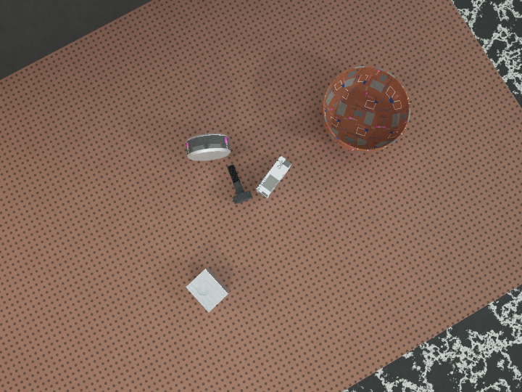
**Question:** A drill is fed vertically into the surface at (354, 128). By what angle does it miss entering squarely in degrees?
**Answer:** 0

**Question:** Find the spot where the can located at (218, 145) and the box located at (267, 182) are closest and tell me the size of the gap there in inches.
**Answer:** 3.4

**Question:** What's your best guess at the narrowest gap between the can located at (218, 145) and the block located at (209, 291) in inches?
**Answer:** 8.5

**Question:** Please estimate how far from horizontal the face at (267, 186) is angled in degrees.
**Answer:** 0

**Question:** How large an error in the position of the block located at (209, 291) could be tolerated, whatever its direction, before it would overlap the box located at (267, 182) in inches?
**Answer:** 7.2

